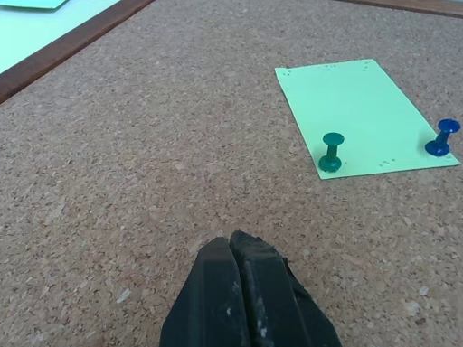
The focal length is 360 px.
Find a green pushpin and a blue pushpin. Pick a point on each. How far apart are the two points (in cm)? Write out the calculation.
Green pushpin: at (331, 154), depth: about 12.5 cm
Blue pushpin: at (442, 138), depth: about 12.7 cm
Offset in the image plane: about 4.2 cm
Depth offset = 12.7 - 12.5 = 0.2 cm
Straight-line distance = sqrt(offset in the image plane^2 + depth offset^2) = sqrt(4.2^2 + 0.2^2) = 4.2 cm
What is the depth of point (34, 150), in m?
0.142
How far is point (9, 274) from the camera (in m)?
0.107
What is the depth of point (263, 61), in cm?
17.9
